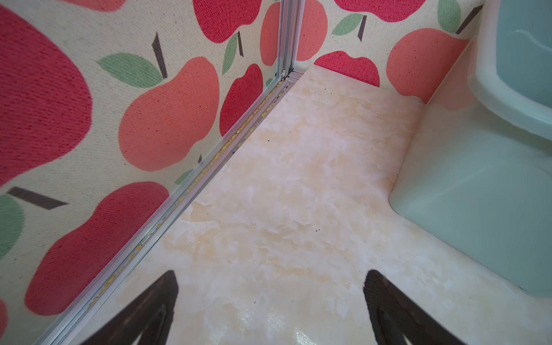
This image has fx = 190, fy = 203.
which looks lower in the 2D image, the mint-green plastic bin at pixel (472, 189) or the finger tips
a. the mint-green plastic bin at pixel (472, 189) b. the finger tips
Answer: b.
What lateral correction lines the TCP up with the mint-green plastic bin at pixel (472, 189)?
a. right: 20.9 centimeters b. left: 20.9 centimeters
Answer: a.
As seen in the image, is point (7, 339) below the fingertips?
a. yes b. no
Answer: a.
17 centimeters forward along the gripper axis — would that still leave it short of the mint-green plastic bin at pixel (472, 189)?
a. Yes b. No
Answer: b.
